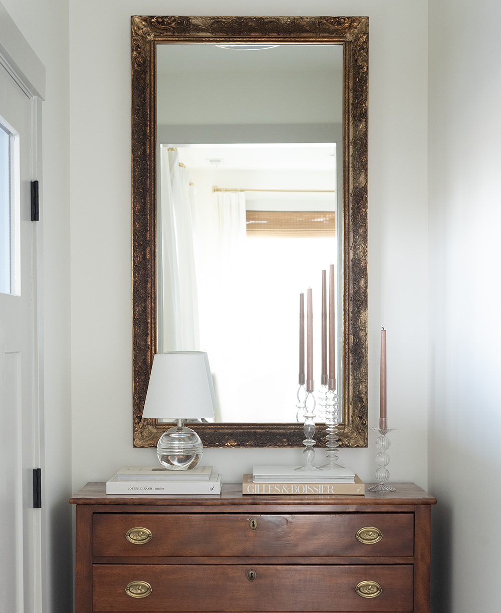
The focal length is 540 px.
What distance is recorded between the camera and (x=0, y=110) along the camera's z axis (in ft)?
4.57

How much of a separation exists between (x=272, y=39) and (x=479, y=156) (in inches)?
35.8

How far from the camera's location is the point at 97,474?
200 cm

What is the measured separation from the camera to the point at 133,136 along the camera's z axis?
199cm

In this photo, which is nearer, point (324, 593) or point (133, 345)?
point (324, 593)

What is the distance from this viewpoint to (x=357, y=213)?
79.0 inches

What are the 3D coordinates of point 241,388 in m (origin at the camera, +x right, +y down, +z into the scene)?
(-0.03, 0.30, 1.99)

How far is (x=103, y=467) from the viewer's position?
1998 mm

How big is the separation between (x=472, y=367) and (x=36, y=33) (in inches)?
65.7

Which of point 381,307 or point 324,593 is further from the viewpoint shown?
point 381,307

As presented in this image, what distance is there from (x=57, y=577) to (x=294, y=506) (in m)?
0.85

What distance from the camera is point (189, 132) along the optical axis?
2.01 meters

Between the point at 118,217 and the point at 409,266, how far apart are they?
1.10 metres

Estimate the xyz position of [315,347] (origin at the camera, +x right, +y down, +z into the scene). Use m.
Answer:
(0.24, 0.15, 1.99)

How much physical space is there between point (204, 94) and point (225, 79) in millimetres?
97

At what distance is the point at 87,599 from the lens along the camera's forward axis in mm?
1680

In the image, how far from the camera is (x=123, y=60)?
6.64 ft

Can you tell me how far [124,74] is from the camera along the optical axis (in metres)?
2.03

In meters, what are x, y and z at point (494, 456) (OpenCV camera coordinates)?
(0.66, 0.41, 1.47)

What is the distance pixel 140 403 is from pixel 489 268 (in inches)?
49.4

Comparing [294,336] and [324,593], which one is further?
[294,336]
